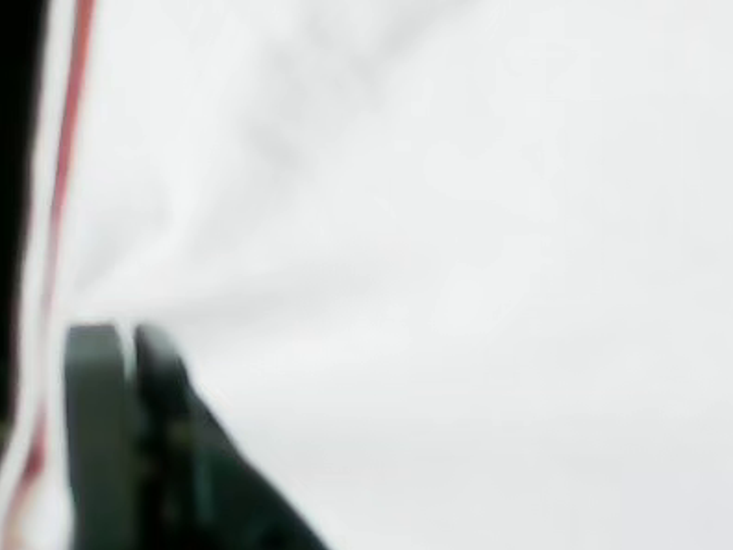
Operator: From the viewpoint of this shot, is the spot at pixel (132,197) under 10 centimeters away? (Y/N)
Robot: N
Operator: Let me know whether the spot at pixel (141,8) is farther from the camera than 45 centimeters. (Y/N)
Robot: N
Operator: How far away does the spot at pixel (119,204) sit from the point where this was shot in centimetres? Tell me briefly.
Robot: Around 18.9 centimeters.
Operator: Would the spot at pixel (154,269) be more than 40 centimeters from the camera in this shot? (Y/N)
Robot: N
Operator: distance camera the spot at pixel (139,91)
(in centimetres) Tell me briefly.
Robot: Looks like 20.6 centimeters.
